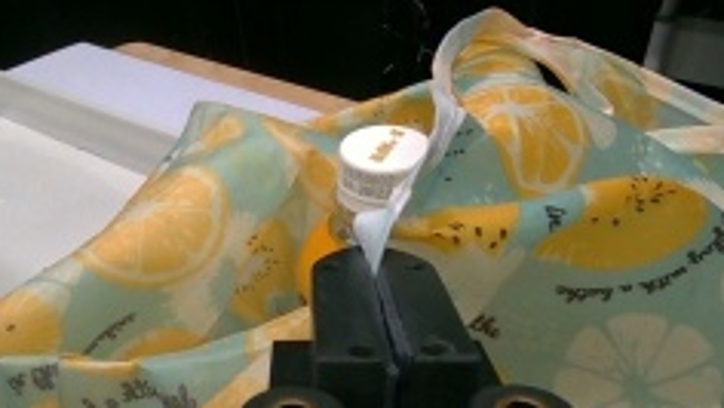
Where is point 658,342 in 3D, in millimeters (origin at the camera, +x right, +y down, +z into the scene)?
(65, 31, 149)

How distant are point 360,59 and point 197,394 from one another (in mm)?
1720

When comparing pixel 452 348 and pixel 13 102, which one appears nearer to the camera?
pixel 452 348

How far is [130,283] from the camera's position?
153 mm

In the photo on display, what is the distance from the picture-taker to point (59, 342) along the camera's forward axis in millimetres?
140

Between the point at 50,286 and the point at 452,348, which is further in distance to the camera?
the point at 50,286

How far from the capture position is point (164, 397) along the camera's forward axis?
12.6cm

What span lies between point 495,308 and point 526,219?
1.9cm

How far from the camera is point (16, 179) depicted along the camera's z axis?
503 millimetres

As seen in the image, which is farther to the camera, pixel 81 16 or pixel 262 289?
pixel 81 16

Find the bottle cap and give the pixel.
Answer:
(381, 164)

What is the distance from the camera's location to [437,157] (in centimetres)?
13.7

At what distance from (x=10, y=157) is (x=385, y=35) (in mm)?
1357

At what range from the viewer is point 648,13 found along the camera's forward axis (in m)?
1.749

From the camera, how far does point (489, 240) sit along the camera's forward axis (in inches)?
5.18

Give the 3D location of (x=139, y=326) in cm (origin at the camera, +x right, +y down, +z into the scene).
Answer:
(-5.3, 2.9, 15.3)

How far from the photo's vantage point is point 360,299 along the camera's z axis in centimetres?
9.5

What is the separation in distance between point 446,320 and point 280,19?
1.780 metres
